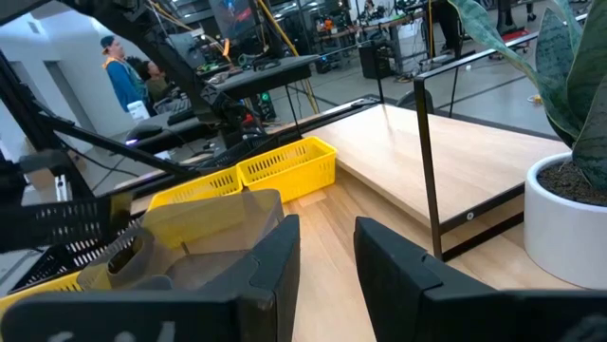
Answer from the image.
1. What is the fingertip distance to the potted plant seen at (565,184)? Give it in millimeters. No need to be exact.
226
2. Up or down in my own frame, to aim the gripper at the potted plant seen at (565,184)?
down
